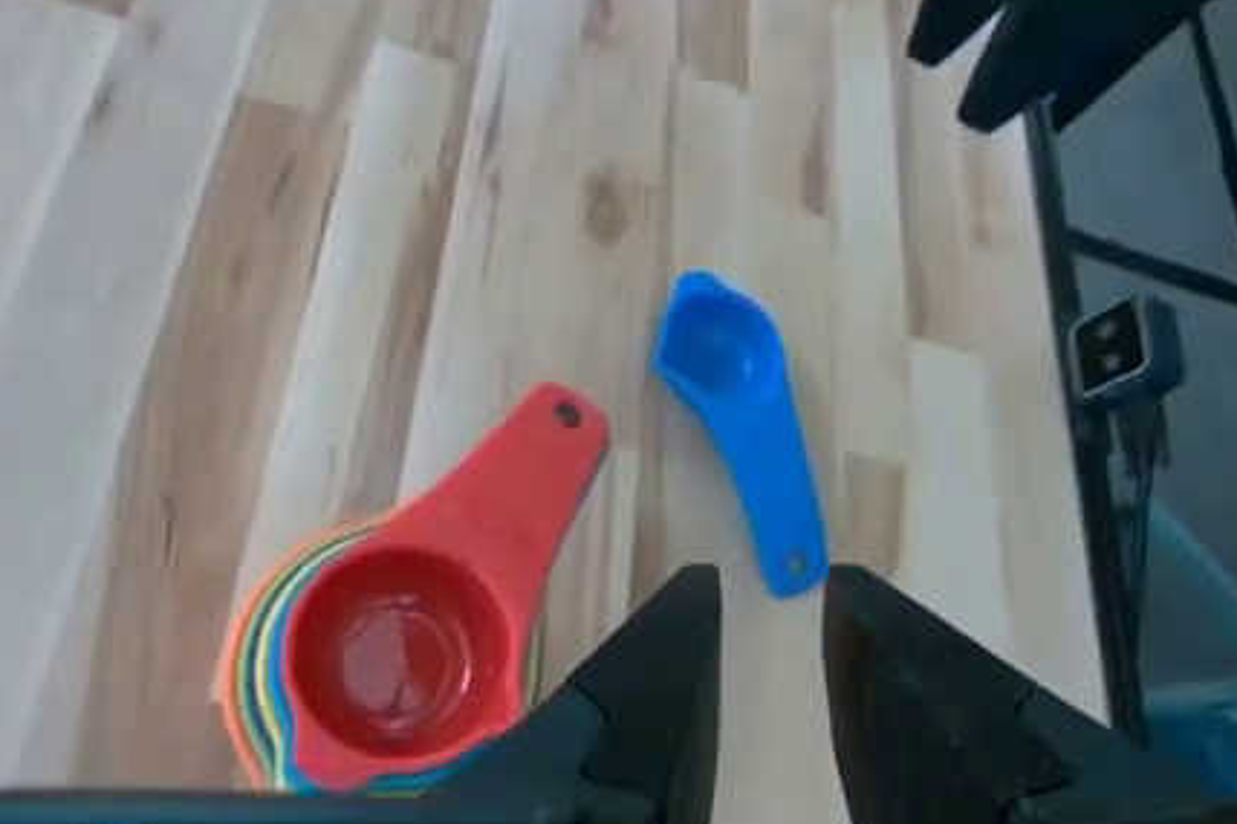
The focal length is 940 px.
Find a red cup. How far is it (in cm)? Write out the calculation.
Position in the image: (411, 623)
Opposite edges: (292, 751), (573, 514)
Size in pixels = sqrt((573 - 292)**2 + (751 - 514)**2) = 368 px
True size ~ 9.8 cm
Distance = focal length * true size / size in pixels = 940 * 9.8 / 368 = 25.0 cm
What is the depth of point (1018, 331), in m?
0.490
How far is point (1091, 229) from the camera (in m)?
2.120
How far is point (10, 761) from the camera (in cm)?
25.9
